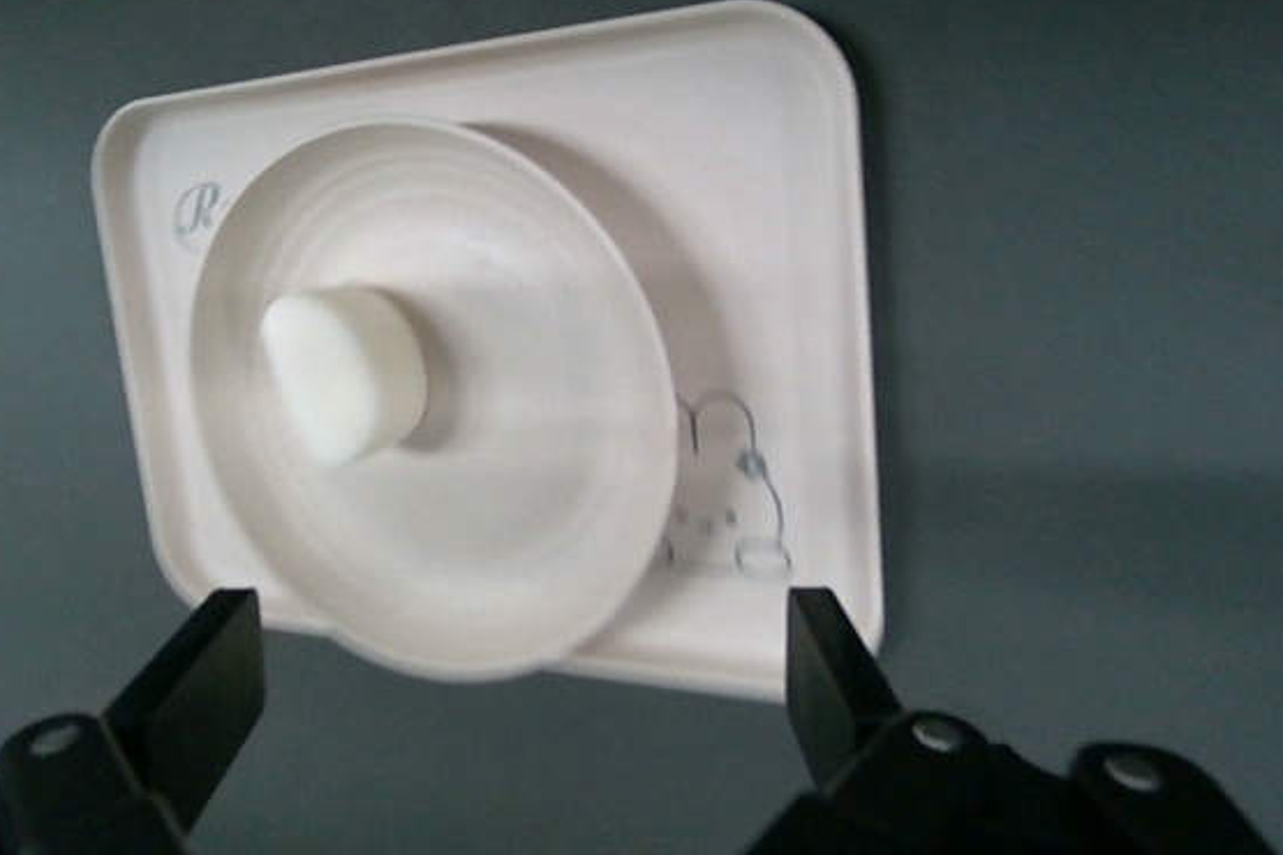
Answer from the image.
Prompt: How wide does the hand have to open to take the white bun?
Response: A gripper closing on the white bun needs an opening of about 5.1 cm.

Prompt: I want to know how far the white bun is from the camera.
Response: The distance from the camera to the white bun comes out to 30.0 cm.

Prompt: Which is farther out, the cream-pink tray or the round plate?
Response: Comparing the round plate and the cream-pink tray, the more distant object is the round plate.

Prompt: Please determine how far apart the white bun @ (340, 375) and the cream-pink tray @ (791, 186) are.
Response: Straight-line distance, the white bun to the cream-pink tray: 15.8 cm.

